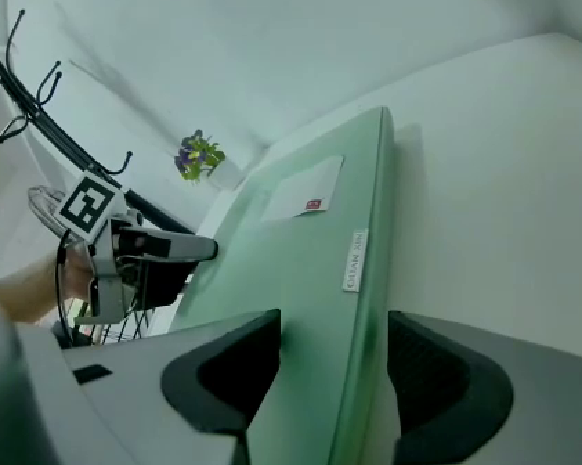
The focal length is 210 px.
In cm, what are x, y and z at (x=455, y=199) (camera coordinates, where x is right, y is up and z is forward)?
(11.5, 2.2, 11.7)

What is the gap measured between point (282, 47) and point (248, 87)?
12.1 centimetres

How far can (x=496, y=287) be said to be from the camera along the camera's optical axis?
78 mm

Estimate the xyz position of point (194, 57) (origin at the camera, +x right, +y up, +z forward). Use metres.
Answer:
(-0.228, 0.366, 0.357)

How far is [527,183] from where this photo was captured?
81 millimetres

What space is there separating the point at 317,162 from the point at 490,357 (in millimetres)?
147

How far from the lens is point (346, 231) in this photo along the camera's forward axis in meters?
0.109

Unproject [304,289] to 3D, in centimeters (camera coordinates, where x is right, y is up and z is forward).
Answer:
(0.7, -3.1, 11.1)

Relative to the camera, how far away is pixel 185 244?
0.214 m

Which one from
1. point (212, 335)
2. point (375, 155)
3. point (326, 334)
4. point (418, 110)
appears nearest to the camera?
point (212, 335)

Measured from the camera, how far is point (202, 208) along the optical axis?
37.86 inches

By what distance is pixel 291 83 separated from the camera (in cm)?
35.3

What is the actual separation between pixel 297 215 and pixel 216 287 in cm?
8.4

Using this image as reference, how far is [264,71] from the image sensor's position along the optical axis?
34.7 cm

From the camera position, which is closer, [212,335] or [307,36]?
[212,335]

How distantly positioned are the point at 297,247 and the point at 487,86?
0.865 feet

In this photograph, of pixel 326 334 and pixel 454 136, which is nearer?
pixel 326 334

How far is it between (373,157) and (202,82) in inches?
19.32

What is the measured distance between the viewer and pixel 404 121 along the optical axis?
0.199 m

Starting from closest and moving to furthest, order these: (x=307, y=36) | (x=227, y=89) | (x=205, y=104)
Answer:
(x=307, y=36) → (x=227, y=89) → (x=205, y=104)

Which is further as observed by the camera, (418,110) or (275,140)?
(275,140)

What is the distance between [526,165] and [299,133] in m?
0.394

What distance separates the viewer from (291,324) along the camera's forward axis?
0.108 meters
